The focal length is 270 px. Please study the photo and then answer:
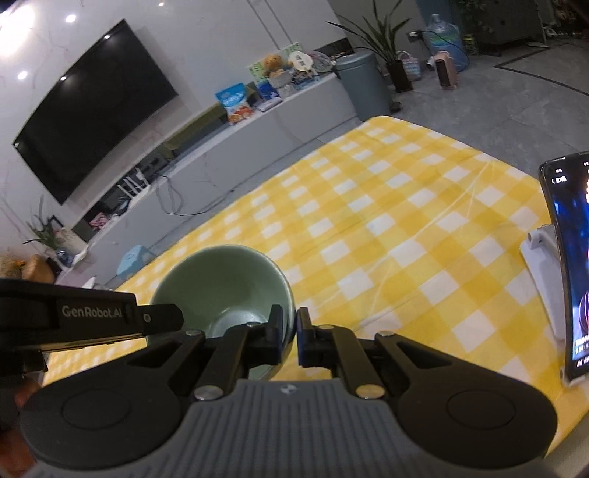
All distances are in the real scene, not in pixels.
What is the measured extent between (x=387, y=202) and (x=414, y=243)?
0.254 feet

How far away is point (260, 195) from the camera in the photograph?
49.9 centimetres

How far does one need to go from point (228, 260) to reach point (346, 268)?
0.161m

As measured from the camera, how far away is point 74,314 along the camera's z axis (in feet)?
0.274

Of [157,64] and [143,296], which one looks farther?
[157,64]

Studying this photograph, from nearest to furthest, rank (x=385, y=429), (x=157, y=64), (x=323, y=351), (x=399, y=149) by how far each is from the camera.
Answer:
1. (x=385, y=429)
2. (x=323, y=351)
3. (x=399, y=149)
4. (x=157, y=64)

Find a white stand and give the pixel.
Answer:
(541,257)

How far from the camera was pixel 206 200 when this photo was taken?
1603 millimetres

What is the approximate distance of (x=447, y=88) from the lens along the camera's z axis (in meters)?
1.241

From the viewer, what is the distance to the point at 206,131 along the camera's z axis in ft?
5.250

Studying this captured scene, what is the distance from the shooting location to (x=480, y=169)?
10.86 inches

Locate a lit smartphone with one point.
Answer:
(569, 265)

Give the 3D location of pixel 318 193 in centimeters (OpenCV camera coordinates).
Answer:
(4.3, -8.3, 41.0)

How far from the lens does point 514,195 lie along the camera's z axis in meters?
0.227

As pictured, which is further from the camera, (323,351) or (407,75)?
(407,75)

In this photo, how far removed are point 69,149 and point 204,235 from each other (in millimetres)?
1611

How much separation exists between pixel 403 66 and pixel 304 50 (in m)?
0.642

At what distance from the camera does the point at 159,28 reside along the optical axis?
111.0 centimetres

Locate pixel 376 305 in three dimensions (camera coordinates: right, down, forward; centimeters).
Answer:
(7.9, 5.1, 24.0)
